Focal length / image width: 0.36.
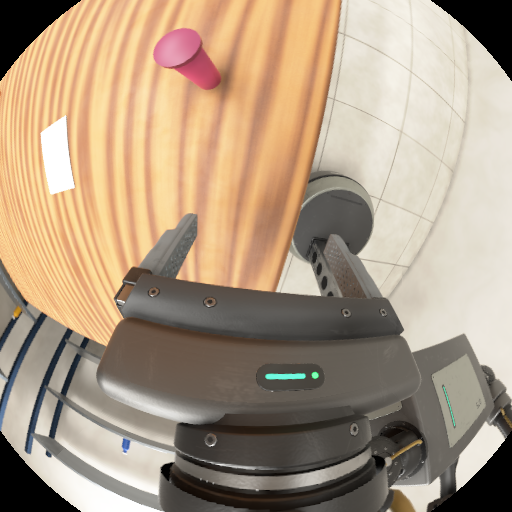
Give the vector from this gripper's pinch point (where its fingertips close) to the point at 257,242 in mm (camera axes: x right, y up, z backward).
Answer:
(-5, -1, -91)

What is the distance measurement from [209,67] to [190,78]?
0.059ft

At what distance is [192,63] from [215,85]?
0.232 feet

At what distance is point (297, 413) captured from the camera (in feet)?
0.099

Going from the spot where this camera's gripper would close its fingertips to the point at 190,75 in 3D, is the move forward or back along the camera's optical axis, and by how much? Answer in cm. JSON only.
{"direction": "back", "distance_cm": 6.4}

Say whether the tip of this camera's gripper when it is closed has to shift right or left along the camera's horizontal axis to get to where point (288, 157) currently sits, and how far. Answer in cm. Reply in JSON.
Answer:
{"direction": "right", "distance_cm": 2.8}

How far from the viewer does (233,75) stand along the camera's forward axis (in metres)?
0.124

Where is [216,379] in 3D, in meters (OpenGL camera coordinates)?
(-0.010, -0.031, -0.039)

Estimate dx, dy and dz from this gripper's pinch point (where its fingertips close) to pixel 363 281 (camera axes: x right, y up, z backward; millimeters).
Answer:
(59, -34, 50)

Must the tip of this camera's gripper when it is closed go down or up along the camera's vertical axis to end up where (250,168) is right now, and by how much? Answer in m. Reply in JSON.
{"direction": "up", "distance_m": 0.076}

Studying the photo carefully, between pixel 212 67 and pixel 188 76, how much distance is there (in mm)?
23

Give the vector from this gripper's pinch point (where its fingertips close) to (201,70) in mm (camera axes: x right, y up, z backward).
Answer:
(-48, 120, 66)

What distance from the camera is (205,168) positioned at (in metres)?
0.186

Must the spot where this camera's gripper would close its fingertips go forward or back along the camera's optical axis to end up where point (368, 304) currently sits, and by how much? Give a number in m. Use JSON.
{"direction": "back", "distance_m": 0.083}

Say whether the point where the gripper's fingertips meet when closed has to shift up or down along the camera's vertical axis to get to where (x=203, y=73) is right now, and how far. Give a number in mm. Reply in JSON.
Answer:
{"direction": "up", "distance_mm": 124}

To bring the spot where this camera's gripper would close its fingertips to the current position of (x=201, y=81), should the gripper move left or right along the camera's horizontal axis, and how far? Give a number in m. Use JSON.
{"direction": "left", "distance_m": 0.054}

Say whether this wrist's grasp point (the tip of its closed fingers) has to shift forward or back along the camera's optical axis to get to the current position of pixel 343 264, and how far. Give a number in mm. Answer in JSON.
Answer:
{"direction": "back", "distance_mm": 29}

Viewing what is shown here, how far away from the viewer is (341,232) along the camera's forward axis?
0.908m

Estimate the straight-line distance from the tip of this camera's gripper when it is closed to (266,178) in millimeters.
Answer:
79

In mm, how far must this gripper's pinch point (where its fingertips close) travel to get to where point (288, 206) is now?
79
